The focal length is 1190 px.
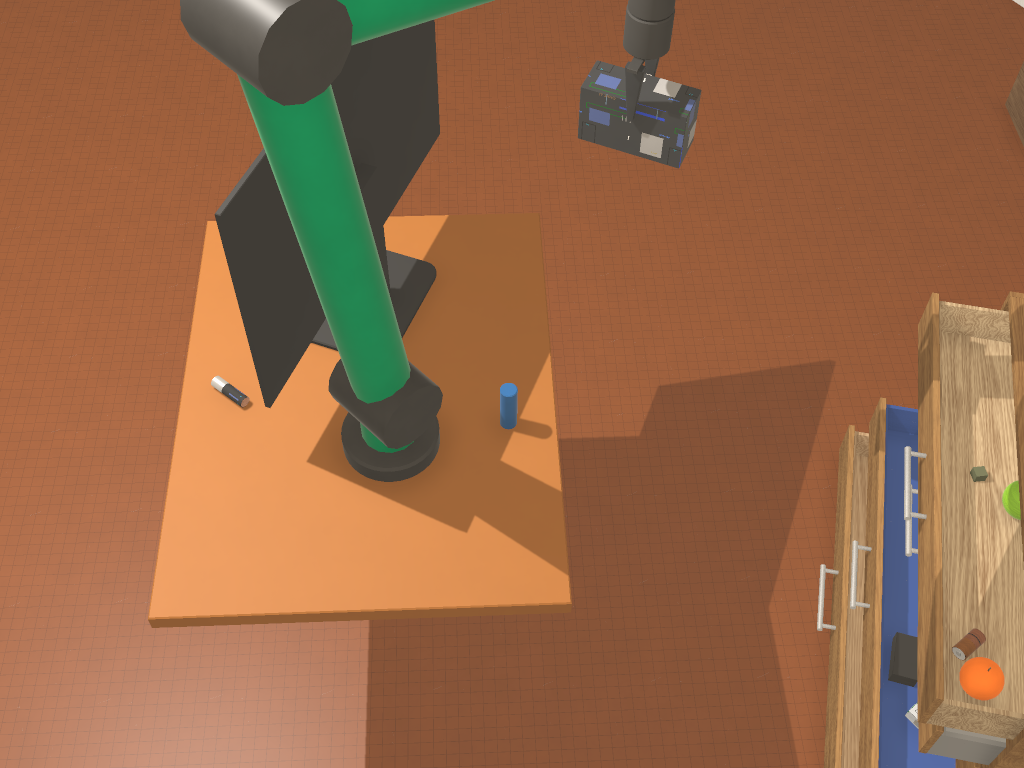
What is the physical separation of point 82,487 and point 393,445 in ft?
3.94

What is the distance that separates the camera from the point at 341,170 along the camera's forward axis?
49.28 inches

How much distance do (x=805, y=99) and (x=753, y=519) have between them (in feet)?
4.59

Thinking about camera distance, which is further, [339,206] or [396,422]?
[396,422]

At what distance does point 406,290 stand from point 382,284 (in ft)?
1.63

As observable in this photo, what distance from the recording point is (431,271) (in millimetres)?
1963

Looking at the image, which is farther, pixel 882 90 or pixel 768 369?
pixel 882 90

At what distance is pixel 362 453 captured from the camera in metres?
1.72

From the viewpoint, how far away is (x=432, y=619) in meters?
2.40

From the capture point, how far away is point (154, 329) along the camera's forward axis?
2.84m

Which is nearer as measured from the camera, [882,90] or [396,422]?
[396,422]

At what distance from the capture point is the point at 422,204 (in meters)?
3.10

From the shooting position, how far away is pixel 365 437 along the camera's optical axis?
1.72m

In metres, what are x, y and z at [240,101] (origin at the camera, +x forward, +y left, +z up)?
(3.333, 0.758, 0.788)

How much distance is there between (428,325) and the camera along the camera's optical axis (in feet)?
6.25

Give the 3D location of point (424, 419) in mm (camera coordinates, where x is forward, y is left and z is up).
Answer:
(1673, 123, -50)

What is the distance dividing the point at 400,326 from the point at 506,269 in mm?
214

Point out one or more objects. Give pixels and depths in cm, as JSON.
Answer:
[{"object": "box", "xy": [652, 120], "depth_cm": 167.8}, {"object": "cylinder", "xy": [508, 405], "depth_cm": 173.7}]
